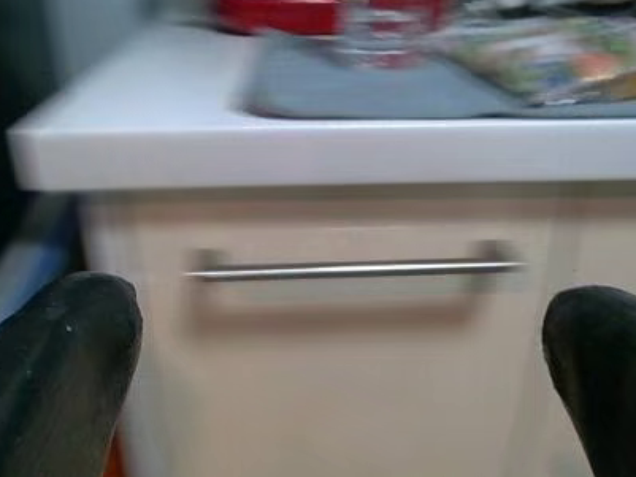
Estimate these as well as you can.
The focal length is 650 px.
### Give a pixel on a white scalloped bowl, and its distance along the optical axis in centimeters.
no white scalloped bowl in view

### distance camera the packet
around 43.2 centimeters

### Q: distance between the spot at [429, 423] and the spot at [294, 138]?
around 25.2 centimeters

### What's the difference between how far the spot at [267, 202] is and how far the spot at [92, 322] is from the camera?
around 31.3 centimeters

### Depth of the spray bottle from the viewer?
not in view

